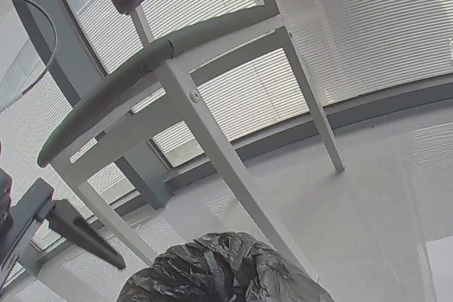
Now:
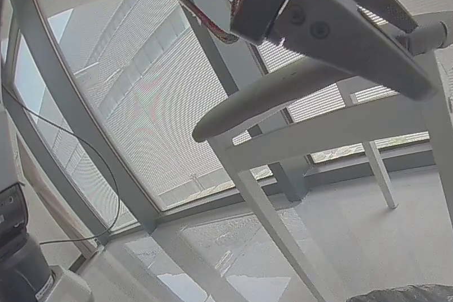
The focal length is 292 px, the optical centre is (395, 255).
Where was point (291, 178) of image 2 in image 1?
[152, 187]
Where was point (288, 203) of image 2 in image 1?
[154, 212]
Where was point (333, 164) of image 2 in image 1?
[191, 164]
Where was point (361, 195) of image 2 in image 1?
[216, 190]
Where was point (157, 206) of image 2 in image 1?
[37, 246]
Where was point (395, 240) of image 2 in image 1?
[243, 223]
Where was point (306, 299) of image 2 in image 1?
hidden
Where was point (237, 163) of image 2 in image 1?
[76, 178]
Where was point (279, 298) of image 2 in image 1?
out of view
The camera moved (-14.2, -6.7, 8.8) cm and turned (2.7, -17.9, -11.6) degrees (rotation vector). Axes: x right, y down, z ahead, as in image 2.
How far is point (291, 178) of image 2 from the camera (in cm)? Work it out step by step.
Same point in image 1: (152, 187)
Lens distortion: too large to triangulate
Depth ≈ 105.6 cm
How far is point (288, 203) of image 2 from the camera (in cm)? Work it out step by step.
Same point in image 1: (154, 212)
Lens distortion: too large to triangulate
Depth ≈ 110.8 cm
